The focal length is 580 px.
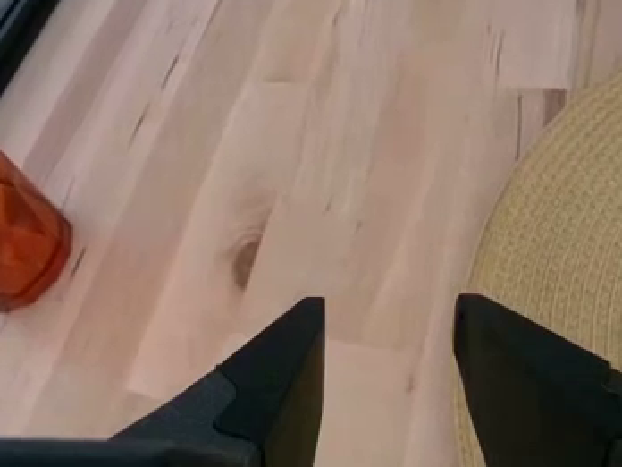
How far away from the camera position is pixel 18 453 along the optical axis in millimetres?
36

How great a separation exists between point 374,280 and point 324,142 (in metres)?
0.08

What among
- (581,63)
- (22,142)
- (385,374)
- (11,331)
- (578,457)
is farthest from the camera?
(22,142)

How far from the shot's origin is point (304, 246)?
27.7 centimetres

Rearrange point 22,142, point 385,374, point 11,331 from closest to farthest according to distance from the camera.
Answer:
point 385,374, point 11,331, point 22,142

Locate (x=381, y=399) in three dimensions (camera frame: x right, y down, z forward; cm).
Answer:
(2.9, 6.7, 23.3)

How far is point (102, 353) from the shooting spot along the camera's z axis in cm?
28.5

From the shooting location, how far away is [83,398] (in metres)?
0.28

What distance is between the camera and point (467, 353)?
9.9 centimetres

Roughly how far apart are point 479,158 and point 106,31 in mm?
278

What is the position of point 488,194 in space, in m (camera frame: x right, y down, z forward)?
(0.081, -0.018, 0.259)

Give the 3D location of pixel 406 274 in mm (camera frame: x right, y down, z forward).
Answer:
(42, 18, 254)

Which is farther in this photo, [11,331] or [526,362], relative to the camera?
[11,331]

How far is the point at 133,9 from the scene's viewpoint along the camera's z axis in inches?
16.00

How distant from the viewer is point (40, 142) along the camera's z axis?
371mm

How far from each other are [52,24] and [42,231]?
0.20 metres

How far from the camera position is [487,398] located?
8.9 centimetres

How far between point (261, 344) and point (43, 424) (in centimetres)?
23.7

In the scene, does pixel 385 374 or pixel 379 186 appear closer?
pixel 385 374

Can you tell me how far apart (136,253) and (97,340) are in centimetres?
4.8

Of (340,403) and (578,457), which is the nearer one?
(578,457)

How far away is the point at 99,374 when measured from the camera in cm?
28.0

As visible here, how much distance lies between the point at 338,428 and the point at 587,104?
18.4 cm
